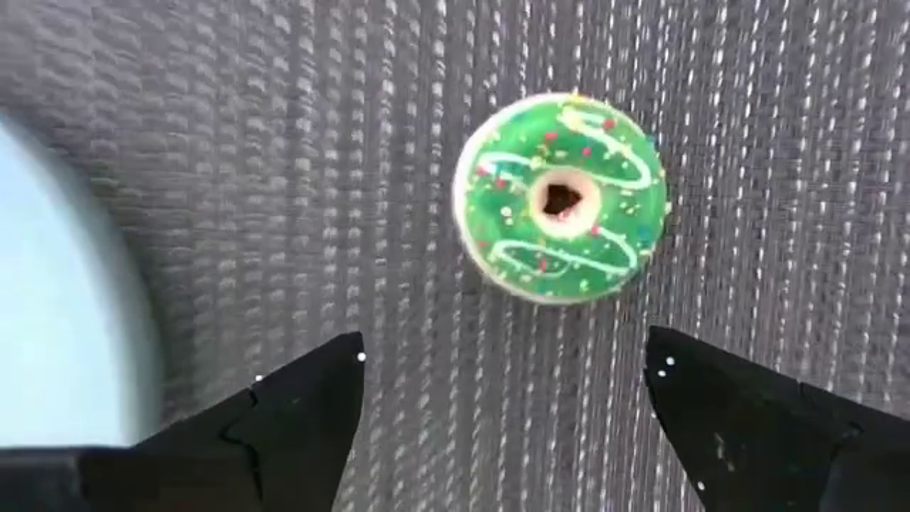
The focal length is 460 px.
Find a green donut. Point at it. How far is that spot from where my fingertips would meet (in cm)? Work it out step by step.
Where the fingertips would meet: pixel (501, 341), depth ≈ 11.0 cm
Green donut: pixel (560, 205), depth ≈ 12.0 cm
Forward = object depth - fingertip depth = 12.0 - 11.0 = 1.0 cm
Right of the fingertips ≈ 1.7 cm
Down from the fingertips ≈ -3.4 cm
Straight-line distance = sqrt(forward^2 + right^2 + down^2) = sqrt(1.0^2 + 1.7^2 + (-3.4)^2) = 3.9 cm
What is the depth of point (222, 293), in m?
0.141
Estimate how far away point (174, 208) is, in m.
0.140
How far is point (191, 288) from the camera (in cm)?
14.2
